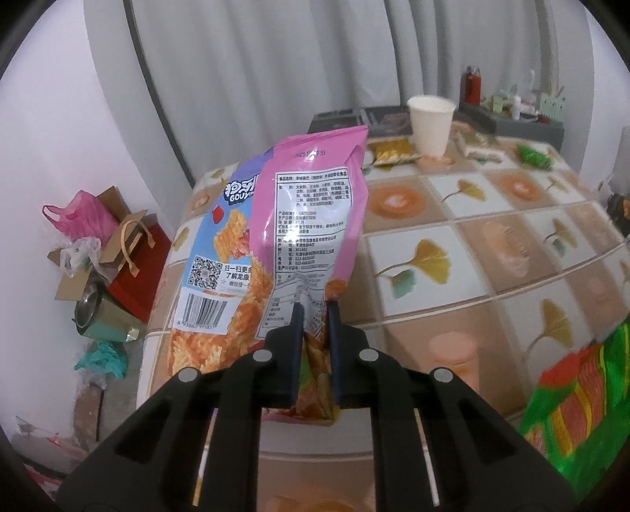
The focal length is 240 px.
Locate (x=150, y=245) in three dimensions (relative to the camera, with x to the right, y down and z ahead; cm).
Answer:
(-68.0, -2.0, 82.2)

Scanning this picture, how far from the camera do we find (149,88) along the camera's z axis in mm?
693

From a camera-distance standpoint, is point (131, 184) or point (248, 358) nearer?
point (248, 358)

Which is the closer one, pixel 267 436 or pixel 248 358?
pixel 248 358

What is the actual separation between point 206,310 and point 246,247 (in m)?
0.053

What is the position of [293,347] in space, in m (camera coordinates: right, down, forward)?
(-0.009, 0.037, 0.087)

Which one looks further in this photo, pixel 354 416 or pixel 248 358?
pixel 354 416

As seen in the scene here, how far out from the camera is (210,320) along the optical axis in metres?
0.146

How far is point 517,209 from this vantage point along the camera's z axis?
0.715 ft

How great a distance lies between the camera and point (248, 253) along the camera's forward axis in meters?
0.164

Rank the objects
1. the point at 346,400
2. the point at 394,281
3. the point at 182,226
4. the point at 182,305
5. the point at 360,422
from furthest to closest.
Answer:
the point at 182,226 > the point at 394,281 > the point at 182,305 > the point at 360,422 > the point at 346,400

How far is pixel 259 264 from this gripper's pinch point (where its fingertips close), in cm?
5.3

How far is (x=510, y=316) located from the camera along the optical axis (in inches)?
5.59

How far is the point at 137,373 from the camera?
0.648 meters

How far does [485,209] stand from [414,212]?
0.304ft

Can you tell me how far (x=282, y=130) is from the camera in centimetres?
94.2

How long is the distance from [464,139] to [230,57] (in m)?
0.853

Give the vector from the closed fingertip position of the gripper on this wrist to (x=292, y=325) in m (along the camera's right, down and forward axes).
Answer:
(-0.010, -0.002, -0.028)

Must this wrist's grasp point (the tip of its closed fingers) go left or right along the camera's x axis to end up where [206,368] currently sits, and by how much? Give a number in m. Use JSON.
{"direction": "left", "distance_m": 0.068}

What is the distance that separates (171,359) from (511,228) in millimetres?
336

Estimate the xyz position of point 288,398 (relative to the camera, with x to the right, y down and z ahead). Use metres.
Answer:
(-0.009, 0.046, 0.065)

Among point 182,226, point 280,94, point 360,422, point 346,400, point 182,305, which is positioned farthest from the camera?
point 280,94

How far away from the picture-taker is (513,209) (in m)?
0.220

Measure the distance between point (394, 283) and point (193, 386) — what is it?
6.63 inches

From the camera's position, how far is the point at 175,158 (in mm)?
959

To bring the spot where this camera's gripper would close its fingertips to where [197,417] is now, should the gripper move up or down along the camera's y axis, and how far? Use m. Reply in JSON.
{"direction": "down", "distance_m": 0.017}

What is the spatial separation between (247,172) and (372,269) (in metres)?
0.135
